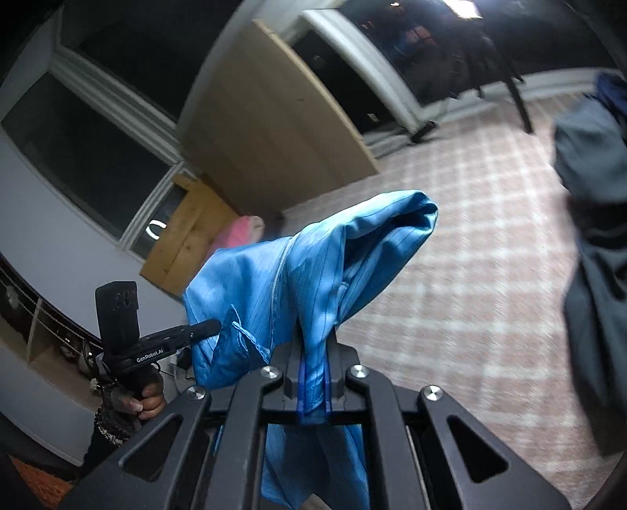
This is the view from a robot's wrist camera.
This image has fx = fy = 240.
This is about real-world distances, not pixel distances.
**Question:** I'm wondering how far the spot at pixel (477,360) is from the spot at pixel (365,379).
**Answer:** 14.1 cm

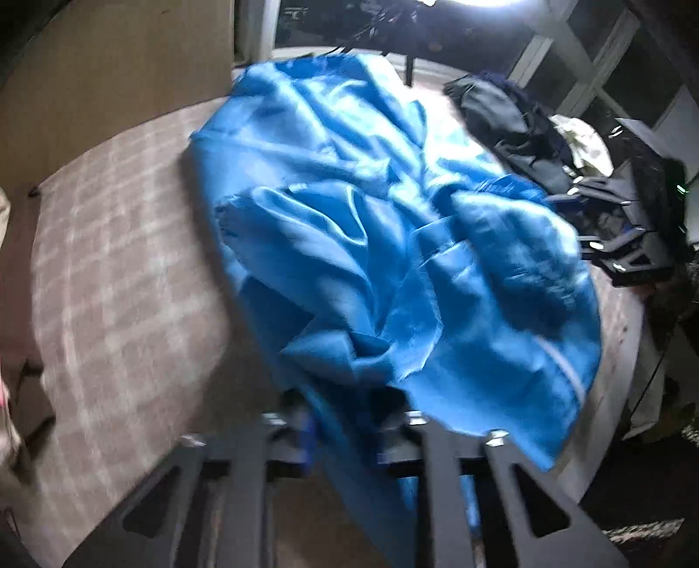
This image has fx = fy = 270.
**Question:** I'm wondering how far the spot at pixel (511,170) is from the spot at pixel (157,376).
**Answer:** 47.6 cm

